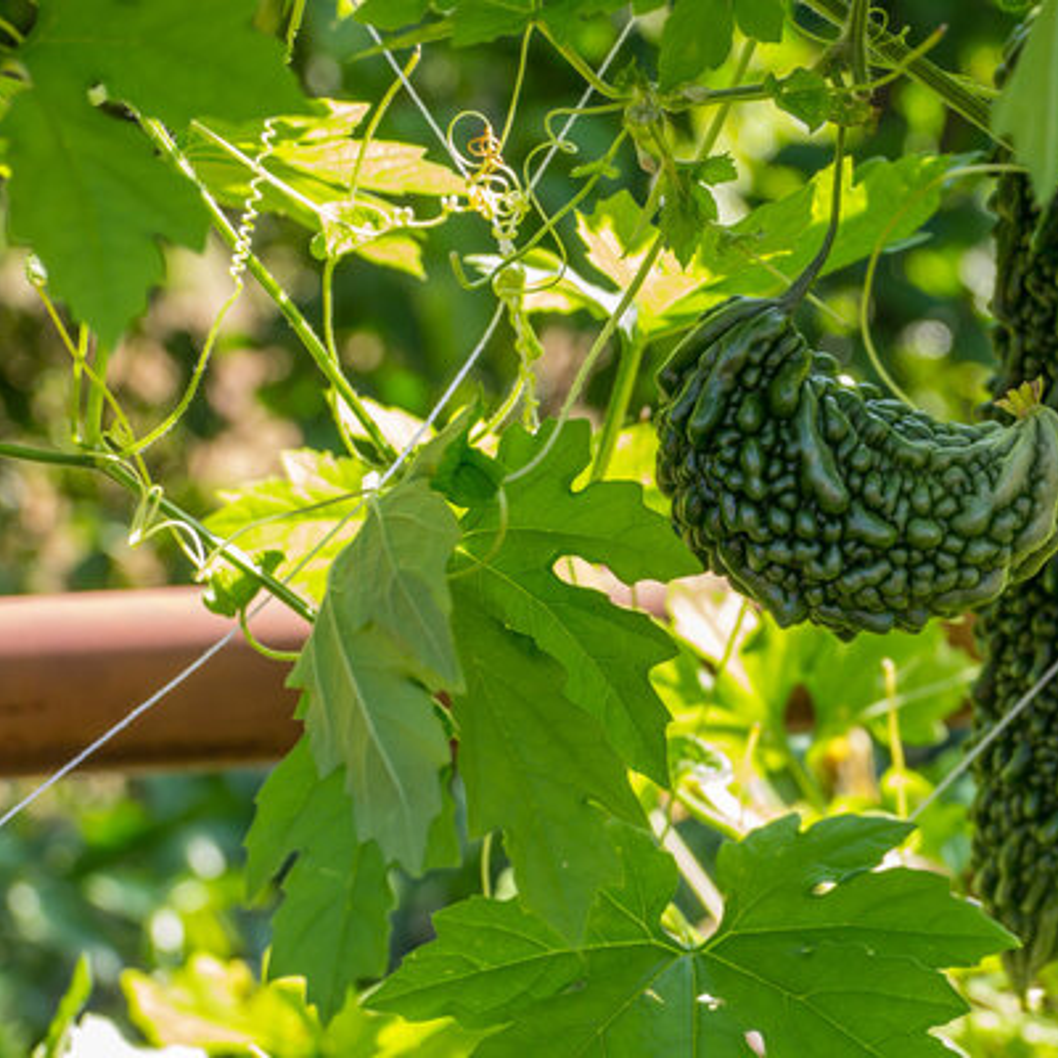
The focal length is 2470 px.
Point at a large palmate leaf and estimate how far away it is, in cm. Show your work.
Location: (384, 667)
Endpoints: (379, 845), (400, 485)
Span in pixels = sqrt((400 - 379)^2 + (845 - 485)^2) = 361 px
Physical span: about 8.4 cm
Distance from the camera = focal length * physical span / span in pixels = 2470 * 8.4 / 361 = 57.5 cm
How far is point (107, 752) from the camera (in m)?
0.904
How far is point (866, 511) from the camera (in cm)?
59.5
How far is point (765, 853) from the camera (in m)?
0.676
